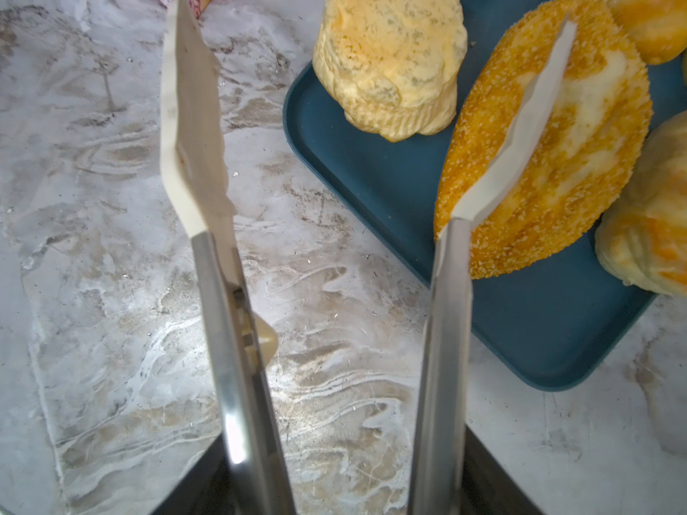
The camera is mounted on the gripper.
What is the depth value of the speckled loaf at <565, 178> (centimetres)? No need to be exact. 14 cm.
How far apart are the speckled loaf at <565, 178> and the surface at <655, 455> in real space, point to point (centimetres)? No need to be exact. 22 cm.
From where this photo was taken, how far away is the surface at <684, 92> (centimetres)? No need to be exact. 20 cm.
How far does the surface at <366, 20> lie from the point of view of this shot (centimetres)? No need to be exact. 15 cm.
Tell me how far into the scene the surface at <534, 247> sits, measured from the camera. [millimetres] 159 mm.
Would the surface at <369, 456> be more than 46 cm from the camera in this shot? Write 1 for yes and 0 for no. 0
